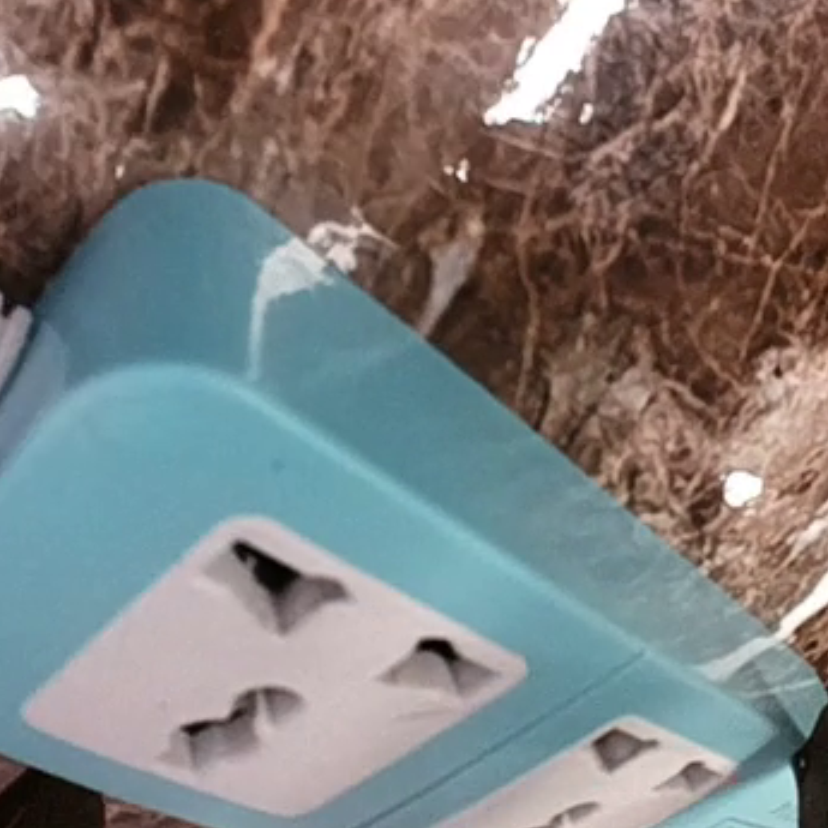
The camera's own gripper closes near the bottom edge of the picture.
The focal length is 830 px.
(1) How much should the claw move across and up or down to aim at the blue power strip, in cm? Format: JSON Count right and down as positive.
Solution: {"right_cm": -1.3, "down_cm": -4.9}
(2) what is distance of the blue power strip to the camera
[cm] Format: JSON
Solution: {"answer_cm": 6.0}
